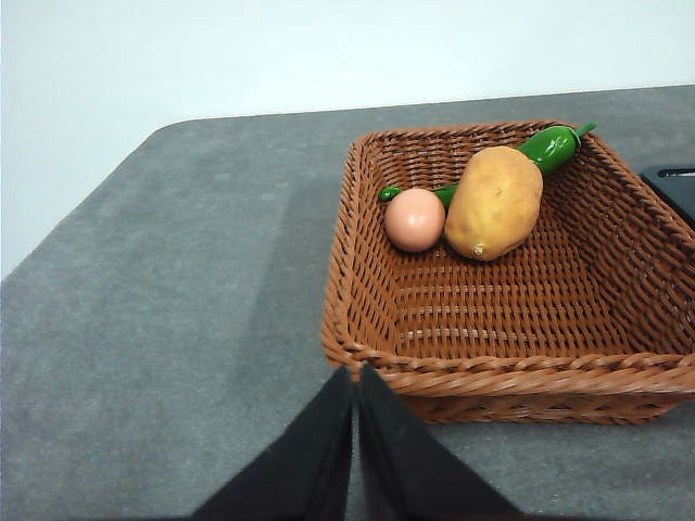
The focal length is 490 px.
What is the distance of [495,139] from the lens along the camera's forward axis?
42.0 cm

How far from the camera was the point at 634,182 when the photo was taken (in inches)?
12.45

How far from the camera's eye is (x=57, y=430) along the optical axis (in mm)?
262

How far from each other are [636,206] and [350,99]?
474 mm

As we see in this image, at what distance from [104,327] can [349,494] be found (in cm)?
20.7

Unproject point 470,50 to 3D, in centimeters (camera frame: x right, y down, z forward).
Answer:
(15.4, -28.3, 66.4)

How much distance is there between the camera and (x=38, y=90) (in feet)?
2.23

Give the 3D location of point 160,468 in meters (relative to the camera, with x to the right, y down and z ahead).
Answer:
(-0.094, 0.100, 0.239)

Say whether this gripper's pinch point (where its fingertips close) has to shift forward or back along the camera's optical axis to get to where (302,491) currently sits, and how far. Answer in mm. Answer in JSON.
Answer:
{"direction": "back", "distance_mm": 51}

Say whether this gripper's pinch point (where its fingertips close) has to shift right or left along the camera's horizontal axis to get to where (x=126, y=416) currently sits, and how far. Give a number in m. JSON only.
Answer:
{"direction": "left", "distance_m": 0.124}

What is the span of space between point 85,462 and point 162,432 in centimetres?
3.7

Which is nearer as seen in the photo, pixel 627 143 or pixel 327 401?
pixel 327 401

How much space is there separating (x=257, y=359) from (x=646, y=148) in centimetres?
46.6

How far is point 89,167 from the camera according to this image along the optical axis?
2.432 ft

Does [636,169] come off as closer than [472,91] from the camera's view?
Yes

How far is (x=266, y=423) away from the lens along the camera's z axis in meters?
0.26

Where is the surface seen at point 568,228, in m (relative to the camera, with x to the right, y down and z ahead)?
(0.160, -0.025, 0.372)

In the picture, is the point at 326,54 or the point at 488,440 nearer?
the point at 488,440

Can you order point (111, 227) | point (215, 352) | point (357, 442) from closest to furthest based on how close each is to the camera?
1. point (357, 442)
2. point (215, 352)
3. point (111, 227)

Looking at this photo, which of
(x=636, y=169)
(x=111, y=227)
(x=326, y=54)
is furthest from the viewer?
(x=326, y=54)

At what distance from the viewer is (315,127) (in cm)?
65.6

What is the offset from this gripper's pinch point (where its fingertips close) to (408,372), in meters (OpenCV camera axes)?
(0.020, 0.015, 0.075)

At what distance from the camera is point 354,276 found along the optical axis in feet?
0.86

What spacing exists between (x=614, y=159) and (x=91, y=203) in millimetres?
470

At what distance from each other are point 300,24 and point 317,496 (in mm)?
668

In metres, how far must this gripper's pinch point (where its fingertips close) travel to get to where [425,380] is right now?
0.08

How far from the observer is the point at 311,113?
708mm
